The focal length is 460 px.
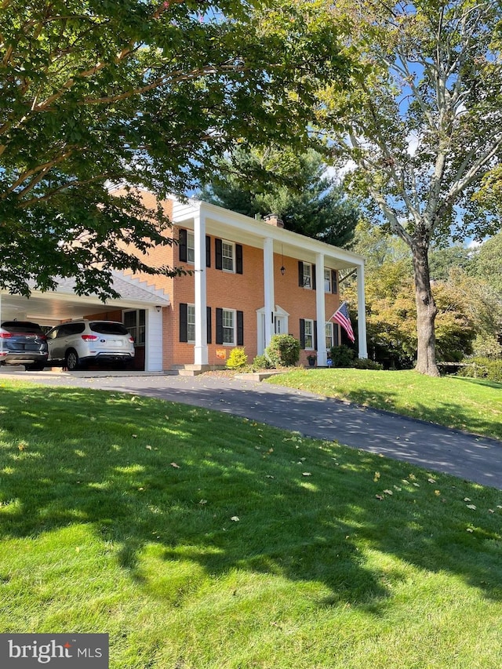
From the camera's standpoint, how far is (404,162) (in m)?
16.8

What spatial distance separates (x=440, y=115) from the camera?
15539 mm

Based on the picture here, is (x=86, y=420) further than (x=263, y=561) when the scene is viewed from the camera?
Yes

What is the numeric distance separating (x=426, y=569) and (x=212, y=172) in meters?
5.49

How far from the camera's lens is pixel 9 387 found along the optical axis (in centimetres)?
865

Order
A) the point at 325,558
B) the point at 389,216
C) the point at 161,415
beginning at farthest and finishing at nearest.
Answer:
the point at 389,216
the point at 161,415
the point at 325,558

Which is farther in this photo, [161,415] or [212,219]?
[212,219]

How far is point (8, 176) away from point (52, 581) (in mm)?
7029

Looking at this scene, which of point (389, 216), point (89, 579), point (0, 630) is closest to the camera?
point (0, 630)

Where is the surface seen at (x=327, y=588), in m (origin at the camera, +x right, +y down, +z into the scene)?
(0.47, 1.55, 2.83)

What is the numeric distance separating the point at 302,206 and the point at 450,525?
2543cm

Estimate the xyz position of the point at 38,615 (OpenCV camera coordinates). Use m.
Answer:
(-1.08, 1.43, 2.36)

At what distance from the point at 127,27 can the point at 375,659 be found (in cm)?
494

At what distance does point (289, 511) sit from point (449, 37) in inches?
658

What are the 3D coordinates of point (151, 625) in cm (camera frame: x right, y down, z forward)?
(-50, 148, 235)

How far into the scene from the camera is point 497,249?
51812 mm

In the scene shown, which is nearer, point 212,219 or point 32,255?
point 32,255

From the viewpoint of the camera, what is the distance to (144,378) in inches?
558

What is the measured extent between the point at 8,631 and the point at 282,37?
6.12 metres

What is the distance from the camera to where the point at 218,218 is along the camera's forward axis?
18.4m

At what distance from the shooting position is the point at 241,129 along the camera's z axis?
18.4 ft

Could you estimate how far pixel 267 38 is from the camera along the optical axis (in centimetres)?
545

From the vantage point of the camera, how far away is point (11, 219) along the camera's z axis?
5262 mm
